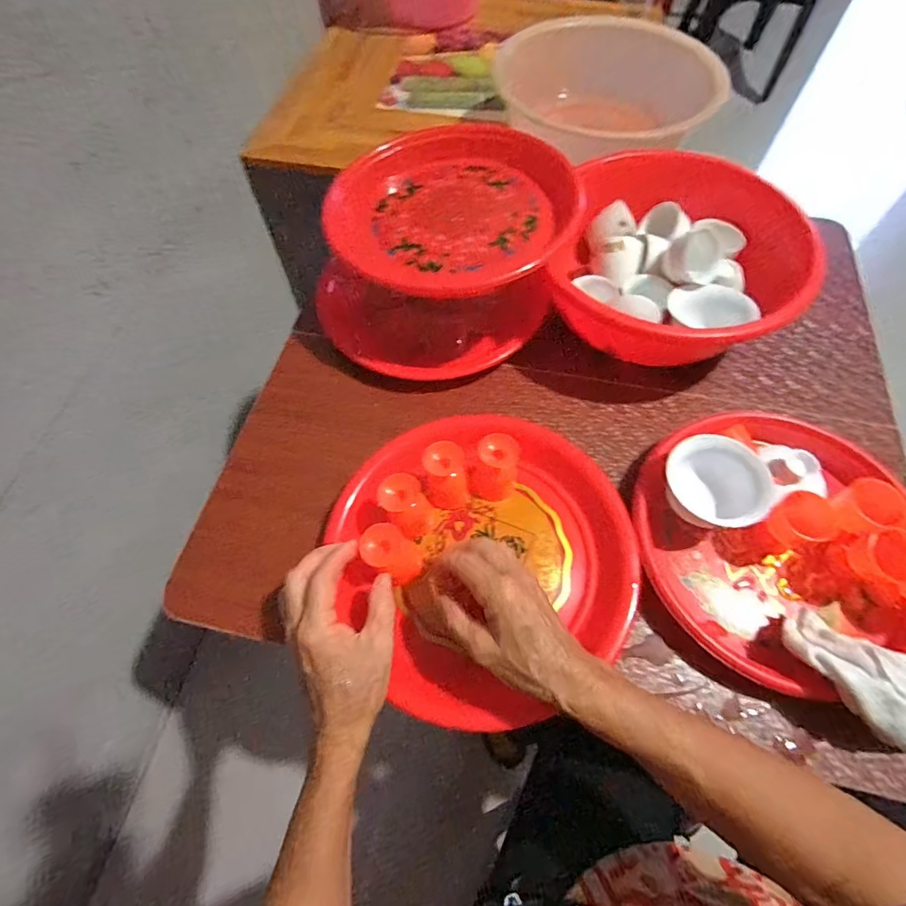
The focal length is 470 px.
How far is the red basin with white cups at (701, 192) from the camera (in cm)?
51.6
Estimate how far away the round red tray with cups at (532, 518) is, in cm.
39.8
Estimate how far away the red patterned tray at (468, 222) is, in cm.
49.9
